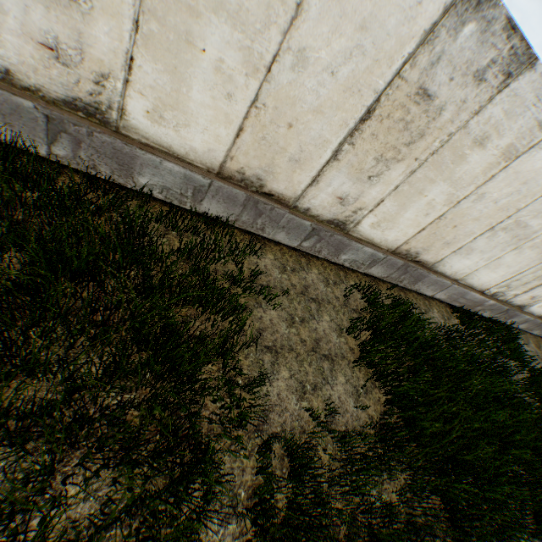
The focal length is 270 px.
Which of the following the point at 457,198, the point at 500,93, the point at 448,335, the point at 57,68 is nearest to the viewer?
the point at 57,68

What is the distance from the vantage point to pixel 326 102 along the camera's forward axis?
10.2ft

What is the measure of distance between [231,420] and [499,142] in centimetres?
488

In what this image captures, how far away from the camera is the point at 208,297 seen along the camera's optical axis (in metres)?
3.28

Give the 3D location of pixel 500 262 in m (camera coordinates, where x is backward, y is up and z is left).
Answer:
(-6.04, 0.20, -5.13)

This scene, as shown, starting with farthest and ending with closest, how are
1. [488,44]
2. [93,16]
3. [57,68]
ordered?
1. [488,44]
2. [57,68]
3. [93,16]

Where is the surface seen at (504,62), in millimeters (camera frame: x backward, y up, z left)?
(-2949, 2272, -2539)

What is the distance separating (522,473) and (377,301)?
12.2 feet

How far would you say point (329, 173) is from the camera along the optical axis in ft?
12.6

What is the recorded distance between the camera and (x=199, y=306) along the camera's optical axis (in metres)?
3.21

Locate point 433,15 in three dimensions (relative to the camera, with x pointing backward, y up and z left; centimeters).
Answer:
(-258, 243, -155)

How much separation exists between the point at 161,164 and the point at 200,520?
3.64 m

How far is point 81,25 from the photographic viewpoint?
2414mm

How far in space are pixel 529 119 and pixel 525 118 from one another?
7 cm

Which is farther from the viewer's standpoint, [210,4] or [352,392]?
[352,392]

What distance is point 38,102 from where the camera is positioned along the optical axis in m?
2.82

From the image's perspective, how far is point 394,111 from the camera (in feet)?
10.7

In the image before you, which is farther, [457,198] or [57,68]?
[457,198]

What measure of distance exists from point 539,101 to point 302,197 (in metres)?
3.07

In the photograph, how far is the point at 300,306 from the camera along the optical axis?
14.4 ft

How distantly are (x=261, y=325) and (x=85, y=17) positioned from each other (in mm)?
3600

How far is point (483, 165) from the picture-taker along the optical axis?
13.1ft

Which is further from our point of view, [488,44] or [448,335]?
[448,335]
